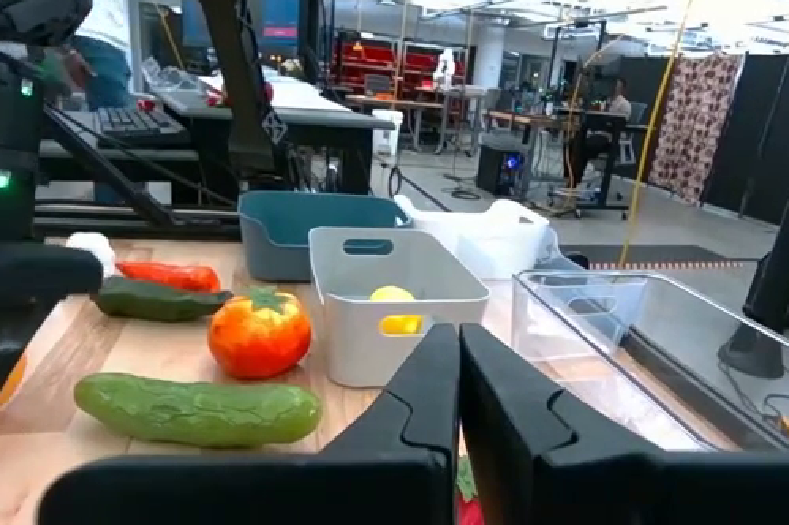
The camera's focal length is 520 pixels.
> If only the left half of the picture were blacked out, would the toy tomato at x=260, y=331 be mostly blacked out too? Return JSON.
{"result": "yes"}
> If the lemon had been mistakenly moved to exactly where the toy tomato at x=260, y=331 is, which way would it need to go back in the image, left or right? Return JSON.
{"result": "right"}
